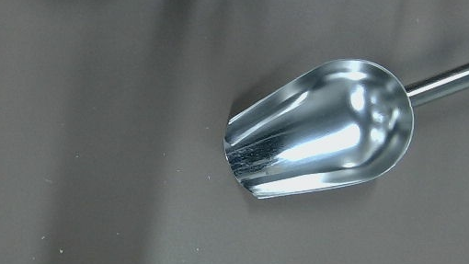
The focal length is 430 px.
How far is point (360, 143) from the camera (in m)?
0.344
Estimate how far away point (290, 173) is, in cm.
35.4
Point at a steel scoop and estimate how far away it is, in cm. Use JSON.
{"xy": [324, 131], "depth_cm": 34.8}
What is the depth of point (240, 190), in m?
0.370
